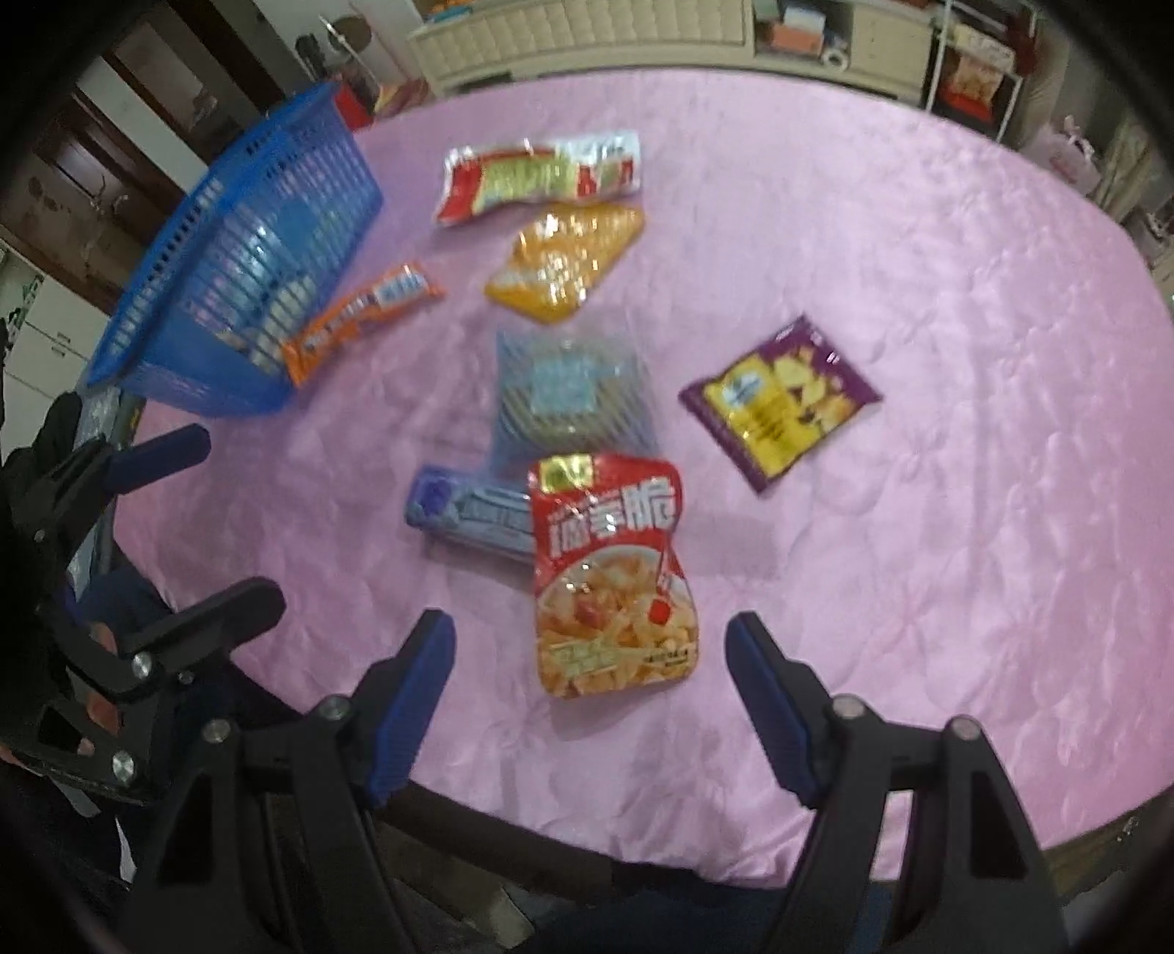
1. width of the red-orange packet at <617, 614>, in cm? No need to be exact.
6 centimeters
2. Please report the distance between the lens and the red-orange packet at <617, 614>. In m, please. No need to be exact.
0.16 meters
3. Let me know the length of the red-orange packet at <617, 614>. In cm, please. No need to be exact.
9 centimeters
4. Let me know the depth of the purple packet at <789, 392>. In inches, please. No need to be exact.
7 inches
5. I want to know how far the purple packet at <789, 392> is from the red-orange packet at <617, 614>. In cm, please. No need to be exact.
12 centimeters
